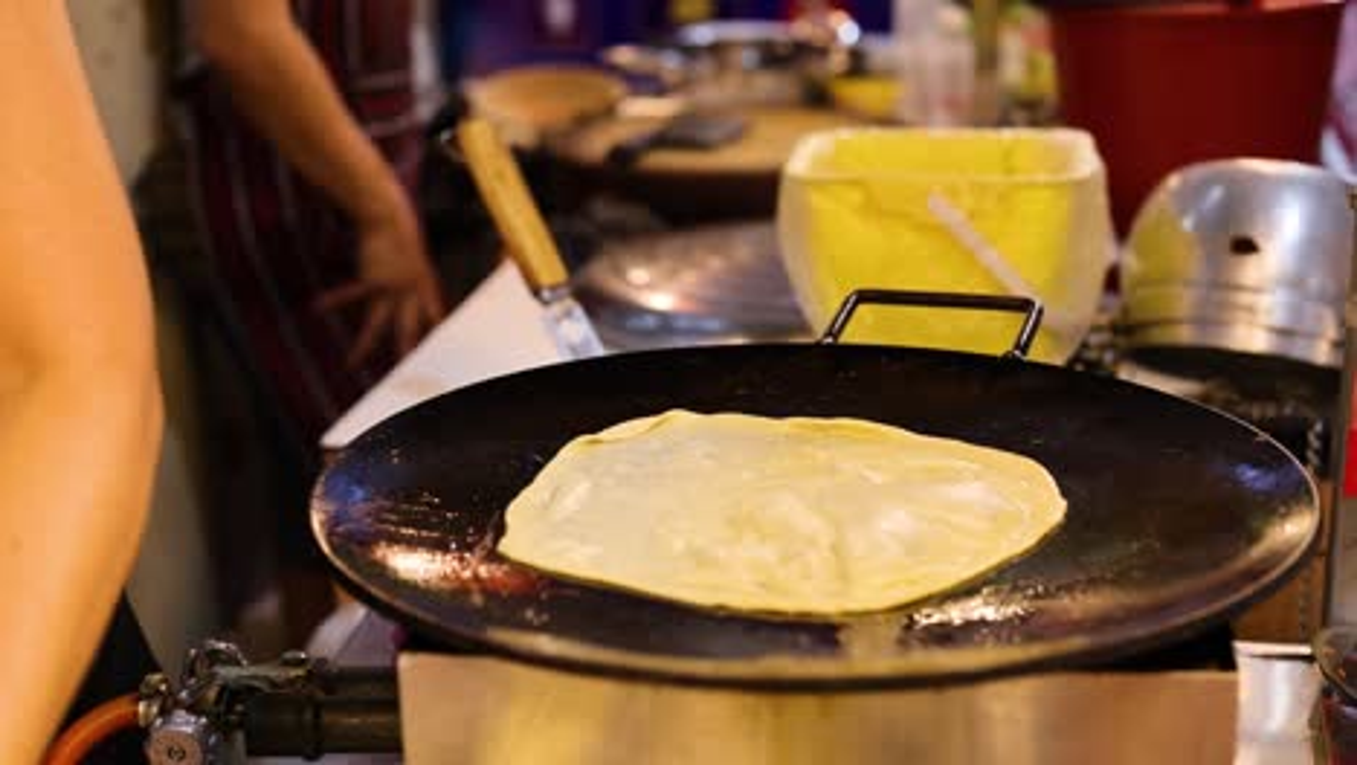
Estimate the physical length of the metal handle on pan at (943, 302) from the picture. In meters, please. No need to be exact. Reply in plain English.
=> In the real world, the longest dimension of the metal handle on pan at (943, 302) is about 0.1 metres.
Along whichever side is longest, how long is the yellow plastic bucket at (949, 230) in meters? No need to be exact. Reply in plain English.
=> Measured along its longest side, the yellow plastic bucket at (949, 230) is about 0.2 metres.
